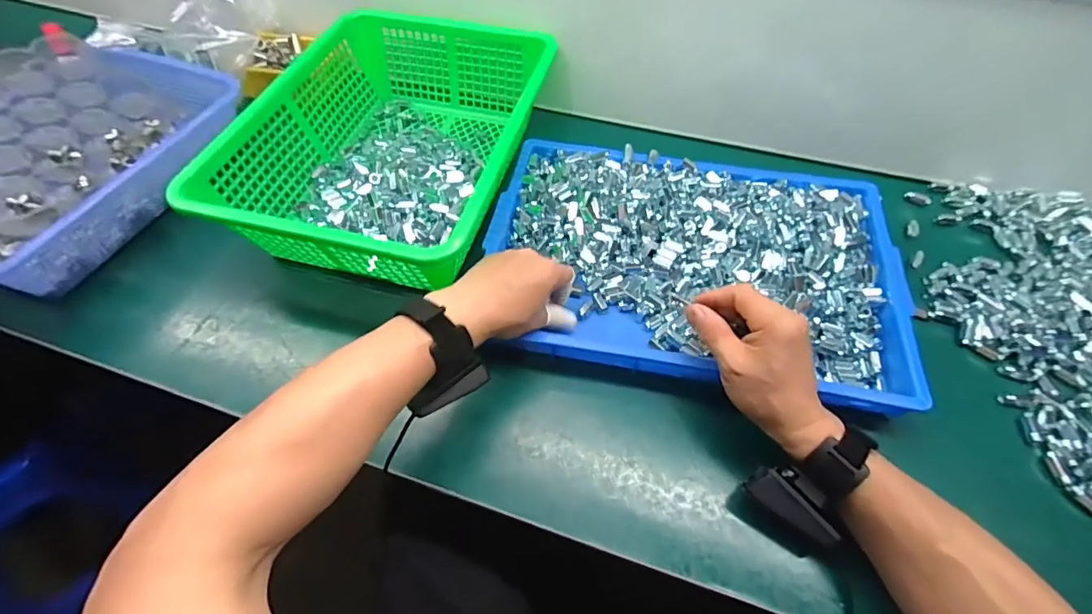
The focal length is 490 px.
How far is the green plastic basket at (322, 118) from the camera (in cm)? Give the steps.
Endpoints: (408, 14), (292, 262)
Actual size ≈ 33.3 cm
Size in pixels = √((408 − 292)² + (262 − 14)²) = 274 px
Depth = focal length × actual size / size in pixels = 490 × 33.3 / 274 = 59.6 cm
